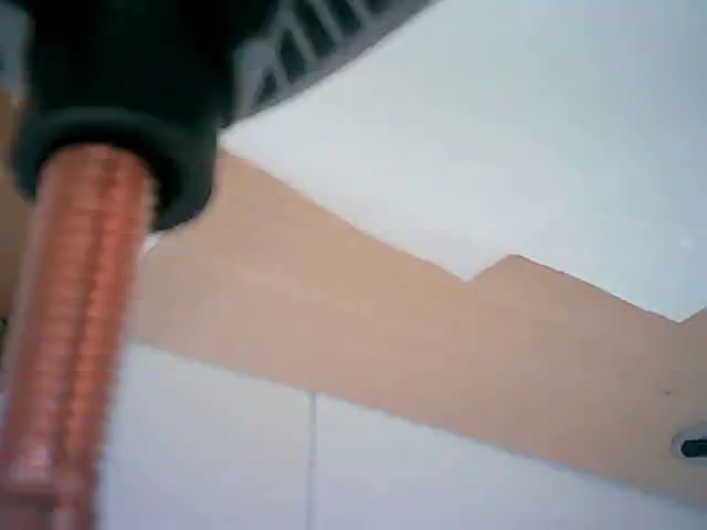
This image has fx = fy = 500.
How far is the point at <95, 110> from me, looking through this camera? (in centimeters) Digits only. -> 5.3
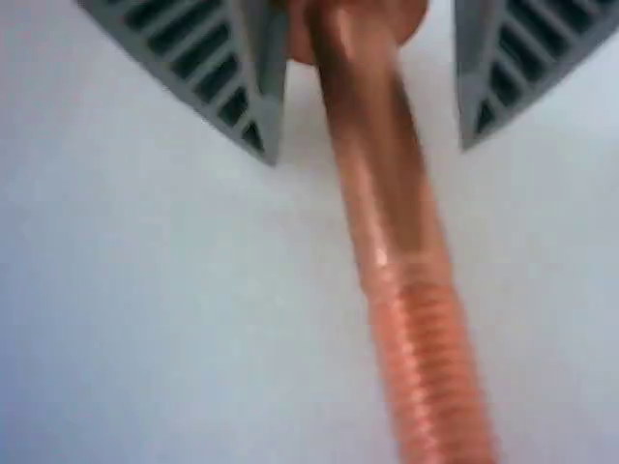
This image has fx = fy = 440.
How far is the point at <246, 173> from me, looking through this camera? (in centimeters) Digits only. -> 10.9
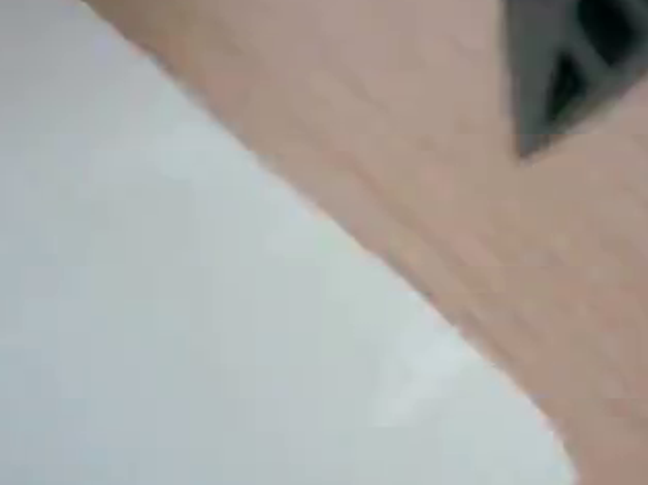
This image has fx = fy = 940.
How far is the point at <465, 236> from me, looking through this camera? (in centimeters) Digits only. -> 23.1
